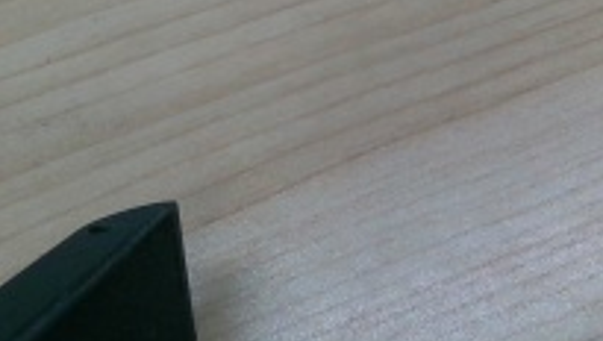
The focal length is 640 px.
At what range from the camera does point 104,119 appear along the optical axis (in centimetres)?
10.3

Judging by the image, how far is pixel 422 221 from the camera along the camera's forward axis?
8.6 cm

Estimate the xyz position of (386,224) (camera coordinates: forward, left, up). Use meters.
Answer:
(0.087, -0.012, -0.007)

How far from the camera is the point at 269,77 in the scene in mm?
101

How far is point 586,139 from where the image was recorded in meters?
0.087

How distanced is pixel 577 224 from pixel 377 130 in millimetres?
32

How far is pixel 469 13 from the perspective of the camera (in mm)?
101

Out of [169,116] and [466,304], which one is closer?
[466,304]

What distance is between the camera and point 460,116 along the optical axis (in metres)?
0.092

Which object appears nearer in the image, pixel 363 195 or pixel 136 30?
pixel 363 195

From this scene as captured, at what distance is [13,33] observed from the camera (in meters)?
0.114

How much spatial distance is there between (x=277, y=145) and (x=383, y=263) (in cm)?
2.4

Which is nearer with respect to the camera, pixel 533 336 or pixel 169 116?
pixel 533 336

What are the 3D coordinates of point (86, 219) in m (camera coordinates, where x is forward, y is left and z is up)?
(0.095, 0.029, -0.007)

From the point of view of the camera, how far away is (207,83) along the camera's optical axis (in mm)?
103

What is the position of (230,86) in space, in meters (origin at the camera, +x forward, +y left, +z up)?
(0.102, 0.010, 0.013)

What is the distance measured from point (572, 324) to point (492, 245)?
14mm

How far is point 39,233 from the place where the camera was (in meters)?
0.096

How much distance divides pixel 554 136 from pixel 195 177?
0.052m

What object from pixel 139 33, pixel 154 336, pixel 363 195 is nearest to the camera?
pixel 154 336

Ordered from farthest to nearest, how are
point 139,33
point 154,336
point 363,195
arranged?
point 139,33 > point 363,195 > point 154,336

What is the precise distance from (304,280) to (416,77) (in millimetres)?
35
